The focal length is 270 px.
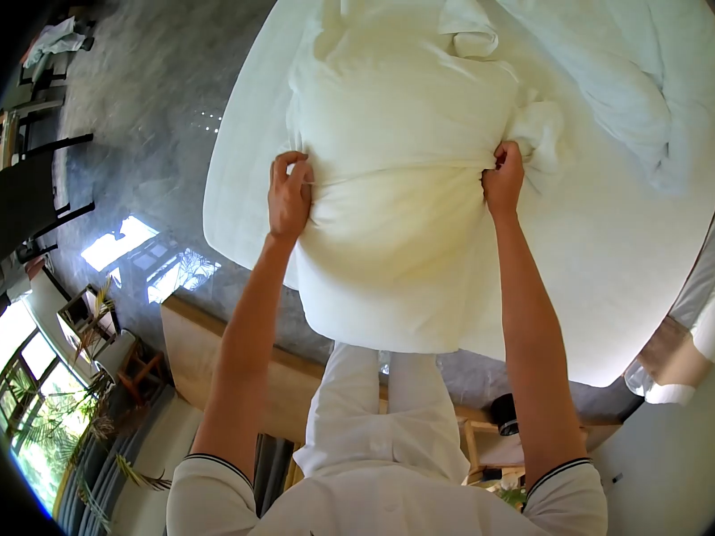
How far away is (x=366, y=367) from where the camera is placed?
0.726 meters

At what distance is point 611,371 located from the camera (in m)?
0.782

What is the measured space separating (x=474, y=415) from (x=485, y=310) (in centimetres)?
167.3

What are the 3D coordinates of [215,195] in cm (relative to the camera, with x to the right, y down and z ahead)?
(-37.2, -18.4, 62.2)

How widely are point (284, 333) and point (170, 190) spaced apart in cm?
107.5

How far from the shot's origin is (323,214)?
0.452 metres

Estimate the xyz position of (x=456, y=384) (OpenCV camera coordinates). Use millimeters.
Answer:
(650, 790, 1641)

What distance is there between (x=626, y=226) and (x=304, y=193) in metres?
0.846

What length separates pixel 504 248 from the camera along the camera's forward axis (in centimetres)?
40.7

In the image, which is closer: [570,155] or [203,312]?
[570,155]

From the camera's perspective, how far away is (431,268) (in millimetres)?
472

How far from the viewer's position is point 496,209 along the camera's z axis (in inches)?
16.65

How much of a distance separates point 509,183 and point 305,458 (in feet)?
2.285

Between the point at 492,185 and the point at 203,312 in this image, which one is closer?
the point at 492,185

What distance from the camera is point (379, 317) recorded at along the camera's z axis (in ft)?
1.796

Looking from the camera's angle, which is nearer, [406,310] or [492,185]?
[492,185]

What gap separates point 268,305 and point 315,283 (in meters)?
0.153

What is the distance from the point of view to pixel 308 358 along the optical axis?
1621mm

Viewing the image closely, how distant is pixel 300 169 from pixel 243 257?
1.104 feet

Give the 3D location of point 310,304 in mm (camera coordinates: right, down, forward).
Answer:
(-110, 85, 625)

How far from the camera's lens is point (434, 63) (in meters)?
0.330
